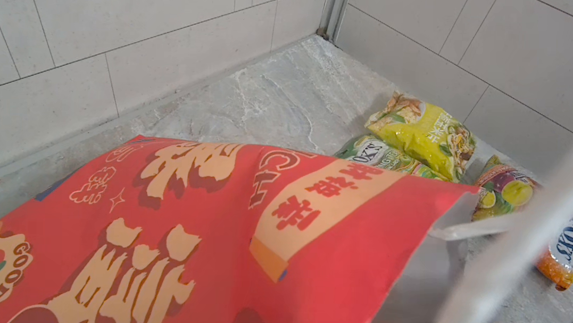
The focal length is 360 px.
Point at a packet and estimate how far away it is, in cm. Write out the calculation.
Location: (413, 125)
Endpoints: (385, 108), (468, 160)
Size in pixels = √((468 − 385)² + (160 − 108)²) = 98 px
True size ≈ 14.0 cm
Depth = focal length × true size ÷ size in pixels = 360 × 14.0 ÷ 98 = 51.4 cm
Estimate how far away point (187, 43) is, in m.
0.512
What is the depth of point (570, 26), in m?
0.515
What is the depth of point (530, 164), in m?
0.635
